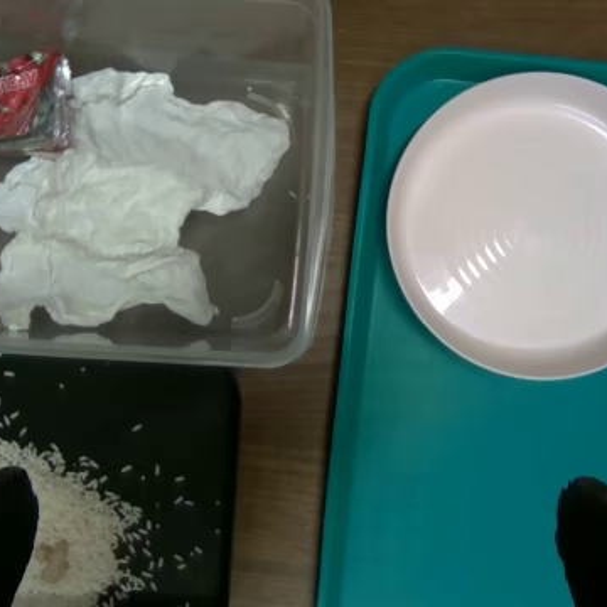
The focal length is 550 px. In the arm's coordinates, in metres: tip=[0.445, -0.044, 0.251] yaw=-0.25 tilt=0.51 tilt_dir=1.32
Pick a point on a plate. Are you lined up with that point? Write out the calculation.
Plate: at (543, 199)
Going straight down, the gripper lands at: (296, 379)
Offset right in the picture ~ 0.156 m
Offset up in the picture ~ 0.115 m
Picture right, in the arm's axes = (cos(yaw), sin(yaw)) = (cos(-0.25), sin(-0.25)) = (0.969, -0.247)
Picture up, in the arm's axes = (-sin(yaw), cos(yaw)) = (0.247, 0.969)
Move = offset right * picture right + offset up * picture up = 0.156 * (0.969, -0.247) + 0.115 * (0.247, 0.969) = (0.180, 0.073) m
New position = tip + move = (0.445, -0.044) + (0.180, 0.073) = (0.625, 0.029) m
Length of the move = sqrt(0.180**2 + 0.073**2) = 0.194 m
Lined up (within 0.02 m)? 0.194 >= 0.02, so no
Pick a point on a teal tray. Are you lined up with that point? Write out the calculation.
Teal tray: at (464, 440)
Going straight down, the gripper lands at: (296, 379)
Offset right in the picture ~ 0.107 m
Offset up in the picture ~ -0.038 m
Picture right, in the arm's axes = (cos(yaw), sin(yaw)) = (cos(-0.25), sin(-0.25)) = (0.969, -0.247)
Picture up, in the arm's axes = (-sin(yaw), cos(yaw)) = (0.247, 0.969)
Move = offset right * picture right + offset up * picture up = 0.107 * (0.969, -0.247) + (-0.038) * (0.247, 0.969) = (0.094, -0.063) m
New position = tip + move = (0.445, -0.044) + (0.094, -0.063) = (0.539, -0.107) m
Length of the move = sqrt(0.094**2 + (-0.063)**2) = 0.113 m
Lined up (within 0.02 m)? 0.113 >= 0.02, so no
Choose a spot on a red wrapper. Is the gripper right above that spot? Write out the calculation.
Red wrapper: at (0, 115)
Going straight down, the gripper lands at: (296, 379)
Offset right in the picture ~ -0.174 m
Offset up in the picture ~ 0.154 m
Picture right, in the arm's axes = (cos(yaw), sin(yaw)) = (cos(-0.25), sin(-0.25)) = (0.969, -0.247)
Picture up, in the arm's axes = (-sin(yaw), cos(yaw)) = (0.247, 0.969)
Move = offset right * picture right + offset up * picture up = -0.174 * (0.969, -0.247) + 0.154 * (0.247, 0.969) = (-0.131, 0.192) m
New position = tip + move = (0.445, -0.044) + (-0.131, 0.192) = (0.314, 0.148) m
Length of the move = sqrt((-0.131)**2 + 0.192**2) = 0.232 m
Lined up (within 0.02 m)? 0.232 >= 0.02, so no
